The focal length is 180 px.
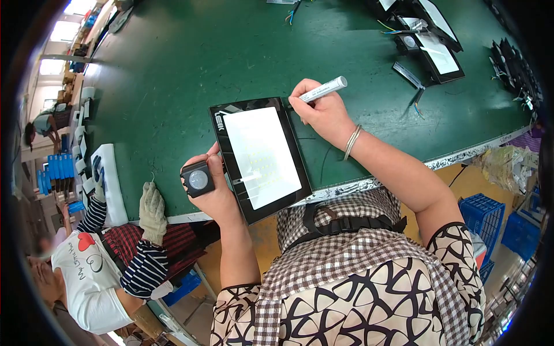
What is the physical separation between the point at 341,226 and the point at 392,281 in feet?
0.448

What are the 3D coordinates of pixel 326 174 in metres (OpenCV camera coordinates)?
(0.081, 0.004, 0.324)

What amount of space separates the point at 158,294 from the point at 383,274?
0.704m

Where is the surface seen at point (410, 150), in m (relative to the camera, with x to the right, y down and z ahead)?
(0.252, -0.045, 0.283)

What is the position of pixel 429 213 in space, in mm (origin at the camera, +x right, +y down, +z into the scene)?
(240, 66, 209)

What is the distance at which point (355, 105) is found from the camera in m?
0.292

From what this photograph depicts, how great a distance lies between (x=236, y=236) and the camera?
0.846 feet

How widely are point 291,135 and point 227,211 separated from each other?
16.5cm

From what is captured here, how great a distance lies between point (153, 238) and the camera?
385mm

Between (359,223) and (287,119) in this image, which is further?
(287,119)

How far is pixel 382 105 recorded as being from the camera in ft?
0.920

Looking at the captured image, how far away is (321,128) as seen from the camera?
0.827 ft

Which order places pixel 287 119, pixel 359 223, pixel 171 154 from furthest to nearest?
pixel 171 154 → pixel 287 119 → pixel 359 223

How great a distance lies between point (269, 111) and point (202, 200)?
18.0 centimetres

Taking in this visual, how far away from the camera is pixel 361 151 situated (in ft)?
0.819

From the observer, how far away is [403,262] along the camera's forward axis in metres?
0.140

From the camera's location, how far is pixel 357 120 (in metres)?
0.296

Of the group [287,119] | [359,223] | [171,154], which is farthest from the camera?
[171,154]

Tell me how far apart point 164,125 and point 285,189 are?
0.364 m

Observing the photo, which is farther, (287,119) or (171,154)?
(171,154)

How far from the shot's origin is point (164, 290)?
431 mm

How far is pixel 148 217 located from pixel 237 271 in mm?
315

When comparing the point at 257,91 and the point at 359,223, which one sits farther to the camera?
the point at 257,91
